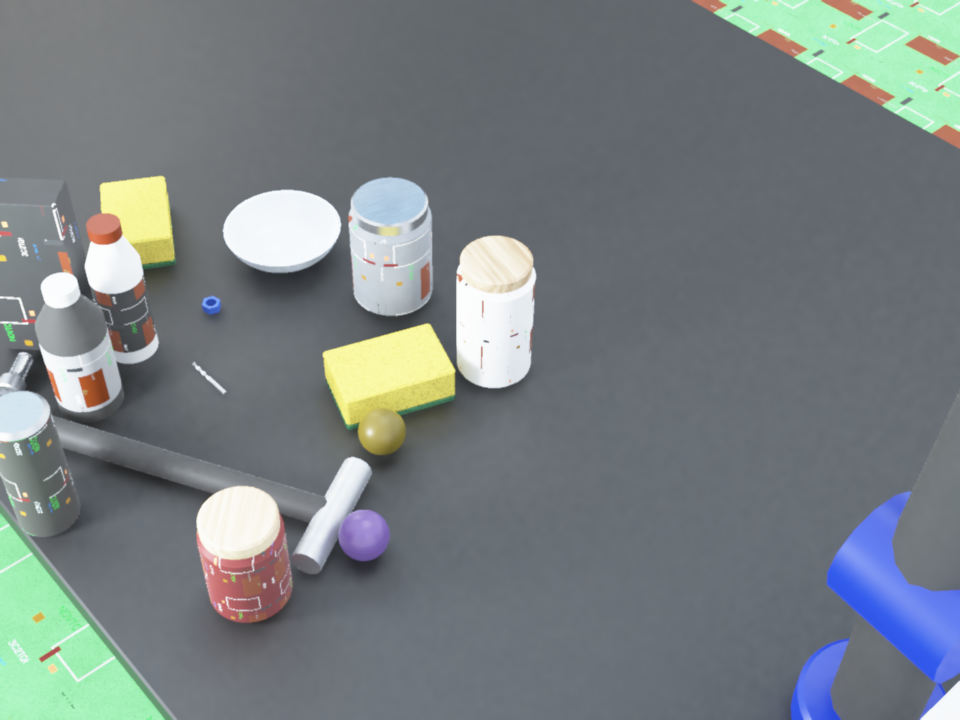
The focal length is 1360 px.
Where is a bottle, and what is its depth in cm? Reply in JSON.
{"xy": [120, 290], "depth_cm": 124.4}
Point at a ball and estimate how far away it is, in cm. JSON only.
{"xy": [363, 535], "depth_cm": 112.6}
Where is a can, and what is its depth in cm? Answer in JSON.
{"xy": [35, 466], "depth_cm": 110.0}
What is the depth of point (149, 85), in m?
1.631
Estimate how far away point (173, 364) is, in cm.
131.1
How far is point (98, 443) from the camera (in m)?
1.210
